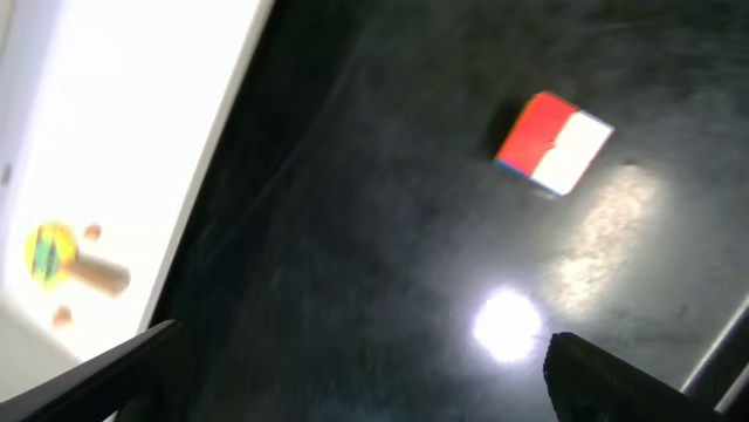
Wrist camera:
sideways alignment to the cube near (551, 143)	right by 11.3 centimetres
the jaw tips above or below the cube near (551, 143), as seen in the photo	below
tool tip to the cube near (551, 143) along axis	17.0 centimetres
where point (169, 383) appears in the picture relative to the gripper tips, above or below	below
